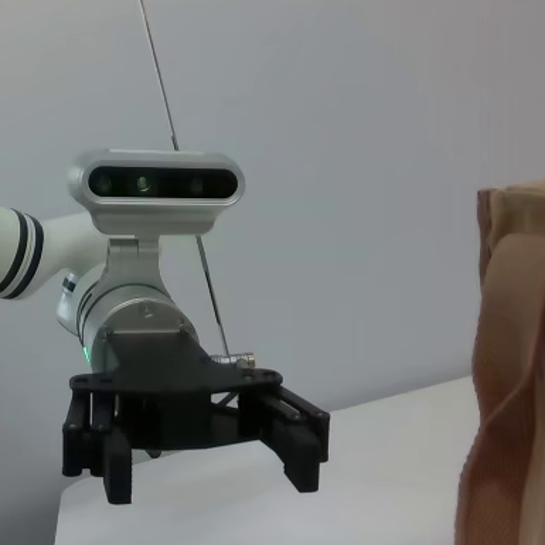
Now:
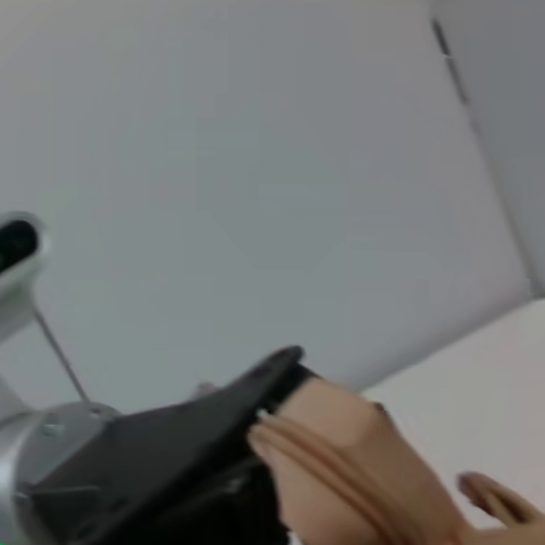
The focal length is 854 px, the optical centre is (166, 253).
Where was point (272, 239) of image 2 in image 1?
[398, 237]
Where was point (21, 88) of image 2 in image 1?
[228, 67]
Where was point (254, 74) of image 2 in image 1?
[411, 97]
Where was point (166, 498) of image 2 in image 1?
moved
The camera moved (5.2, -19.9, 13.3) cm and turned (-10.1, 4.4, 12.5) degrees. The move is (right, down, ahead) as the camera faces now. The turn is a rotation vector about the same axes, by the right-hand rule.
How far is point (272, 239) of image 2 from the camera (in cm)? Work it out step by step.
In image 1: (398, 237)
Lens distortion: small
With the camera's turn undone = (398, 237) rotated by (10.1, -4.4, -12.5) degrees = (308, 43)
Parallax in y = 43 - 239 = -196 px
Pixels from centre = 43 - 253 = -210 px
Depth = (focal length * move down - pixels from centre * move ahead) / parallax = (854 * (-19.9) - (-210) * 13.3) / (-196) = (-16994.6 - (-2793)) / (-196) = -14201.6 / (-196) = 72.5 cm
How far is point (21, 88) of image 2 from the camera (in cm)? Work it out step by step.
In image 1: (228, 67)
Lens distortion: small
With the camera's turn undone = (228, 67) rotated by (10.1, -4.4, -12.5) degrees = (103, -100)
Parallax in y = -100 - 88 = -188 px
Pixels from centre = -100 - 253 = -353 px
Depth = (focal length * move down - pixels from centre * move ahead) / parallax = (854 * (-19.9) - (-353) * 13.3) / (-188) = (-16994.6 - (-4694.9)) / (-188) = -12299.7 / (-188) = 65.4 cm
